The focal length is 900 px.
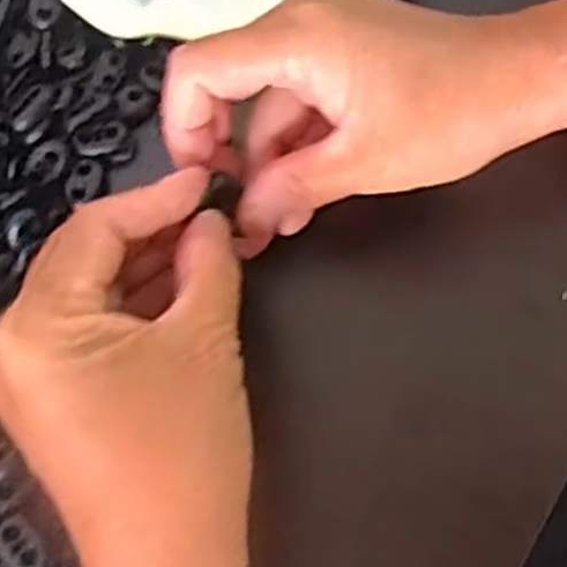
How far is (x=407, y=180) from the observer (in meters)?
0.298

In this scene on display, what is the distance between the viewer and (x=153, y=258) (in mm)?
318

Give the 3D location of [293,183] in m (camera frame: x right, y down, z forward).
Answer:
(0.004, -0.035, 0.306)

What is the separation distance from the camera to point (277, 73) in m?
0.283

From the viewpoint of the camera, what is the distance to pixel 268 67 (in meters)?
0.281

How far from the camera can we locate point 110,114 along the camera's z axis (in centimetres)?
36.4

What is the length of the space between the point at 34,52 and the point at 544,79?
207 mm

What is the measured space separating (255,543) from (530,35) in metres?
0.205

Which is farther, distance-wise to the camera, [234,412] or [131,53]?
[131,53]

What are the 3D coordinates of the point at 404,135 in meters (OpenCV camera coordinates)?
(0.040, -0.049, 0.290)

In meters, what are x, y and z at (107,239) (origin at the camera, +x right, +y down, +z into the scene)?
(-0.052, -0.014, 0.273)

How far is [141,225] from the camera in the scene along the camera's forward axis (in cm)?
28.2

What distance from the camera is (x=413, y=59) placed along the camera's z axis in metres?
0.277

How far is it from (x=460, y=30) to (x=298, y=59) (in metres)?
0.056

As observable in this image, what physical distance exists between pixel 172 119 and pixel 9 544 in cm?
14.8

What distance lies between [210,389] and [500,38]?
144 millimetres

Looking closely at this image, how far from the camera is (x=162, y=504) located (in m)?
0.252

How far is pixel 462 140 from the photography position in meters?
0.291

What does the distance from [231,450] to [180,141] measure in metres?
0.101
